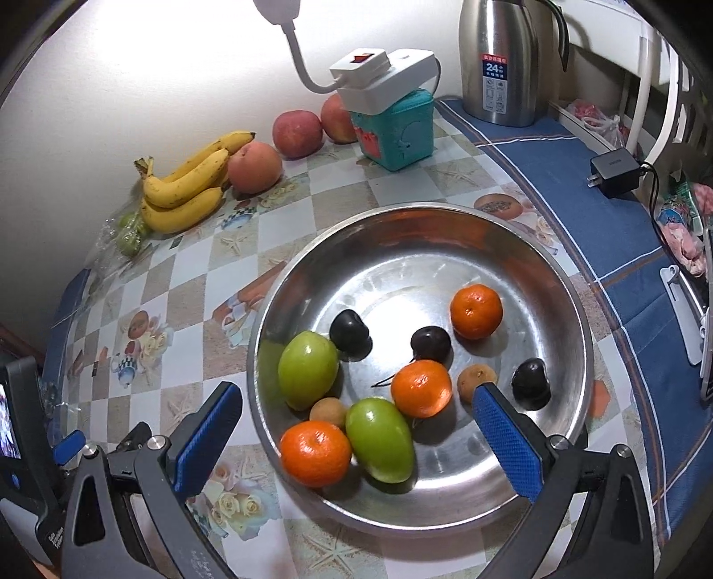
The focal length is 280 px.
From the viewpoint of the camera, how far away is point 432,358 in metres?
0.169

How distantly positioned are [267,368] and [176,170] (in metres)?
0.357

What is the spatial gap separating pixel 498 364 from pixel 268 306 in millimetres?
171

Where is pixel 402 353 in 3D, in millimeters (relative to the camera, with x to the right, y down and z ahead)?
(34, 34, 189)

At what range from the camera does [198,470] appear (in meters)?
0.064

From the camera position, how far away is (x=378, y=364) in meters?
0.190

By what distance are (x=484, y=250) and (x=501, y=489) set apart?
0.171m

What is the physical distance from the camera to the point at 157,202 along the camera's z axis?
0.999 ft

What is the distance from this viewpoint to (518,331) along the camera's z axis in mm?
173

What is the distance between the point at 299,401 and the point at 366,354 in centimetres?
5.9

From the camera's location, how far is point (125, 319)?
0.287 metres

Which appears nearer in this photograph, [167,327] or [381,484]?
[381,484]

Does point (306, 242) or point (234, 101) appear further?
point (234, 101)

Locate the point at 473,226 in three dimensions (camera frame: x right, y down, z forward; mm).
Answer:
(93, -62, 194)

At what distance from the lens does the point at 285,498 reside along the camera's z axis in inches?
6.14

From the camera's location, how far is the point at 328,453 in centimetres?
12.5

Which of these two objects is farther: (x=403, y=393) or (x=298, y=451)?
(x=403, y=393)

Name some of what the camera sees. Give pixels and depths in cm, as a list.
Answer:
- steel bowl [575, 312]: 13.8 cm
